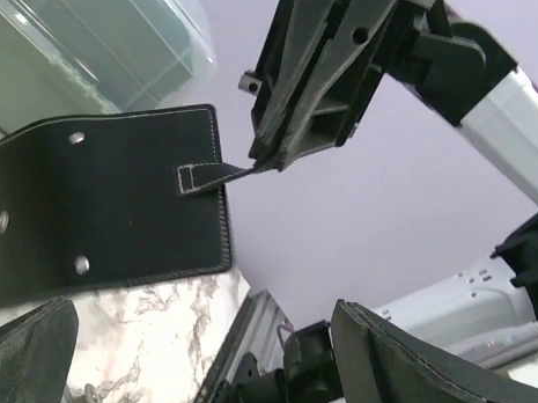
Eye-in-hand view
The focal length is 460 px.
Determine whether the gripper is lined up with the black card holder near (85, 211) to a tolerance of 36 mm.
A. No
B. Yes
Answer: A
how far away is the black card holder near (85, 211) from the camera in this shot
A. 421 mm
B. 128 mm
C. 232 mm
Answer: C
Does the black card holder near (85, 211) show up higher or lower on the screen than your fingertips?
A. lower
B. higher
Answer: B
